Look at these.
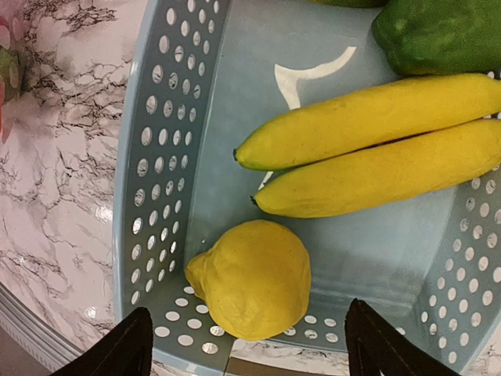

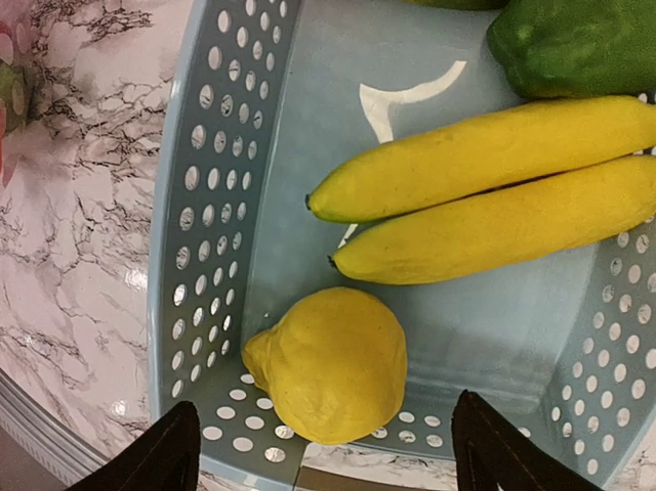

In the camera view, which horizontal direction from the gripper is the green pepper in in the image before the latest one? Right.
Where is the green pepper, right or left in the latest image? Right.
